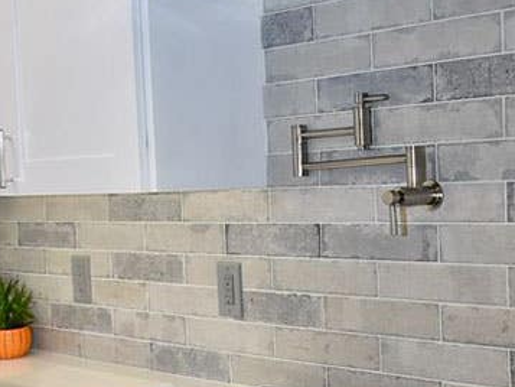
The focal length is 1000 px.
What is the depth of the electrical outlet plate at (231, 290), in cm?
246.7
